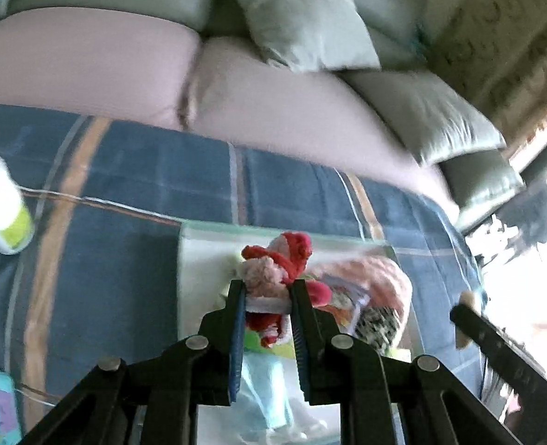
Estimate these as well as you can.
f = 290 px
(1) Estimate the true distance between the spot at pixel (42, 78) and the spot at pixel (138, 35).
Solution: 280 mm
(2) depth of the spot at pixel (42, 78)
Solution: 328 mm
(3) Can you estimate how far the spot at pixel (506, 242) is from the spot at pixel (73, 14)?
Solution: 2119 mm
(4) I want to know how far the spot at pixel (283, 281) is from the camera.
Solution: 116 mm
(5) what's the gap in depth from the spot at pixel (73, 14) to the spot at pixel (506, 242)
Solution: 728 mm
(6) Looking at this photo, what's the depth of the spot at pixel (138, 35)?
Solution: 514 mm
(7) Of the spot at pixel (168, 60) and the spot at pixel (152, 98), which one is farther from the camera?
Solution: the spot at pixel (168, 60)
